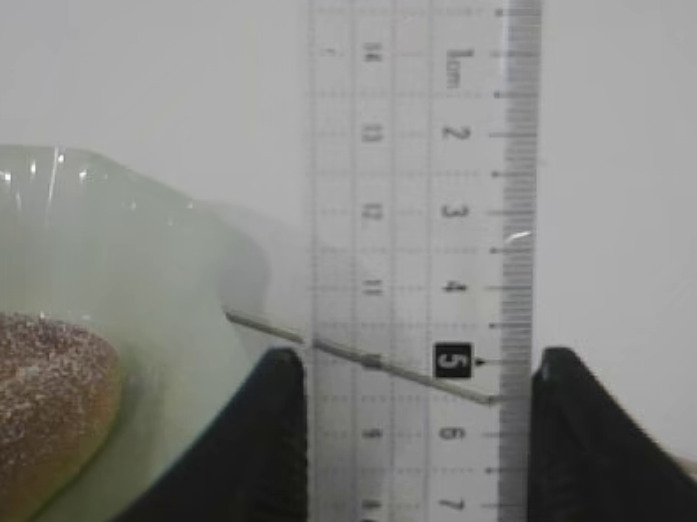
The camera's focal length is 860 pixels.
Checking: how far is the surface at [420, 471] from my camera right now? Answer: Approximately 130 mm
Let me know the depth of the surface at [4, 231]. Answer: Approximately 320 mm
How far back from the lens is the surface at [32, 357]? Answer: Approximately 257 mm
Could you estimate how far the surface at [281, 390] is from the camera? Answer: Approximately 106 mm
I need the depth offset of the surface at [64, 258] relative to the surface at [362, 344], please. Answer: Approximately 189 mm
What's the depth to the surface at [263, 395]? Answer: Approximately 105 mm
